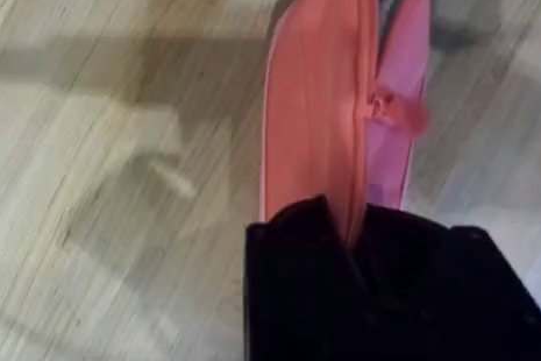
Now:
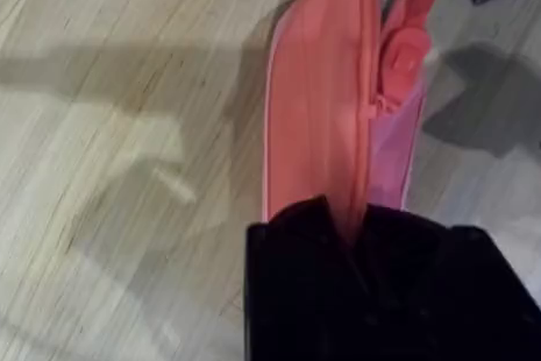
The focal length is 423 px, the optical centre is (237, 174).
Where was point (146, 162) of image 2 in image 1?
[143, 154]
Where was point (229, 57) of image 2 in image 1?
[229, 48]
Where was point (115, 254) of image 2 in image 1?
[112, 246]
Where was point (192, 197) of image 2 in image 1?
[190, 190]
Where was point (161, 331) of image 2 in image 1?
[158, 324]
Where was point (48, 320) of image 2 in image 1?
[44, 313]
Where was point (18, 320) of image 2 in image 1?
[14, 312]
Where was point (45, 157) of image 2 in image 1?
[42, 148]
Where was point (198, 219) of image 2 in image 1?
[196, 212]
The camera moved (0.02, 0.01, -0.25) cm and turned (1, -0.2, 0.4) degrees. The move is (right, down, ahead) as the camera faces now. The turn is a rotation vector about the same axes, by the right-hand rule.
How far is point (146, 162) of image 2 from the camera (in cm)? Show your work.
Match in image 1: (143, 154)
Lens distortion: small
With the camera's turn undone = (143, 154) rotated by (-1, 0.2, -0.4) degrees = (144, 162)
Disparity in x = 144 − 146 = -2 px, too small to triangulate
Depth by eye ≈ 24.6 cm
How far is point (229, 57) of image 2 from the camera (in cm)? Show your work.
Match in image 1: (229, 48)
Lens distortion: small
With the camera's turn undone = (229, 48) rotated by (-1, 0.2, -0.4) degrees = (230, 56)
Disparity in x = 230 − 229 = 1 px, too small to triangulate
Depth by eye ≈ 24.9 cm
